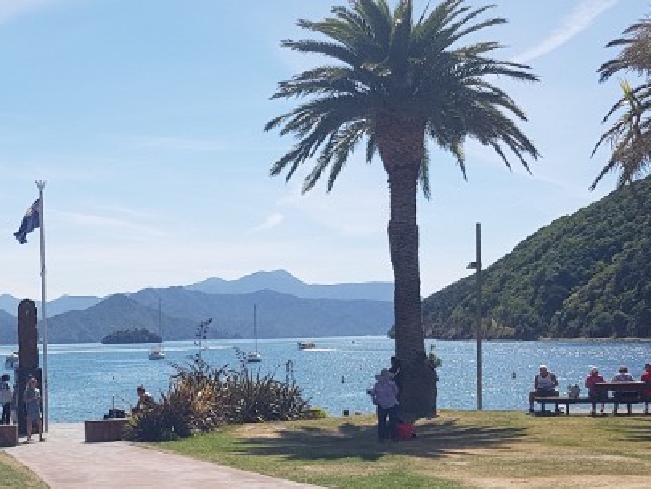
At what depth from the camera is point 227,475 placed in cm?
1619

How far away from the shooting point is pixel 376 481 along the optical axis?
14961mm

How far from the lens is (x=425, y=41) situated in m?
27.9

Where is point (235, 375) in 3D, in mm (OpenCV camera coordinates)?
(-2248, 3269, 27790)

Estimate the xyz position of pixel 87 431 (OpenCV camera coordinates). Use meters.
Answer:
(-5.08, 4.01, 23.44)

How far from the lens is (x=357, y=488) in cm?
1432

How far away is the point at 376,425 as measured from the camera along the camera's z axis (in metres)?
23.0

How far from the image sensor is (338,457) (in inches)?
720

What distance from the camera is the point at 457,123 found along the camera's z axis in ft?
93.0

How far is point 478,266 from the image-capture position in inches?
1438

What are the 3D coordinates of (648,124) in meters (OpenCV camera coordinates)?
(4.24, -1.56, 15.79)

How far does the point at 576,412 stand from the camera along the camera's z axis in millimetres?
30749
